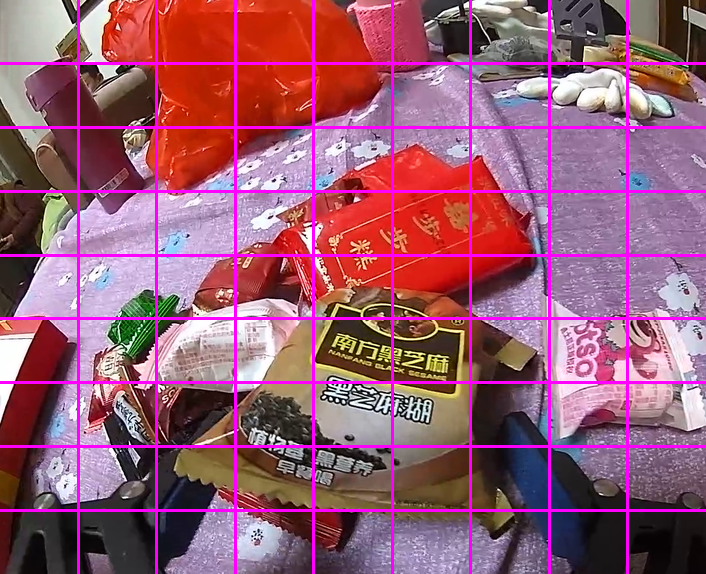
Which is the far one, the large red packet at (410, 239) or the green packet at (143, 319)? green packet
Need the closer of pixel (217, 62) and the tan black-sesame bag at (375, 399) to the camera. tan black-sesame bag at (375, 399)
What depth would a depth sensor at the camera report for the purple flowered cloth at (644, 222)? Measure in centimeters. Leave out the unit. 14.7
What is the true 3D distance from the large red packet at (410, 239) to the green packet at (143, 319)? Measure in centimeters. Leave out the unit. 15.4
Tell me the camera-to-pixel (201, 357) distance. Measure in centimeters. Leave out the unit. 11.8
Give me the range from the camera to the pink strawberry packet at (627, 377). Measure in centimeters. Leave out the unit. 8.8
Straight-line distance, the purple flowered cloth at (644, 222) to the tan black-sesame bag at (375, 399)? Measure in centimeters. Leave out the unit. 18.5
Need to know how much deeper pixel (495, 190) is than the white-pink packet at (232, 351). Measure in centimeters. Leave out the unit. 2.7
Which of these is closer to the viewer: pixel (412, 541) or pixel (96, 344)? pixel (412, 541)
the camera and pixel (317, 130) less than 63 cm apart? yep
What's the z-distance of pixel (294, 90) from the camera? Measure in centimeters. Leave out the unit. 29.4
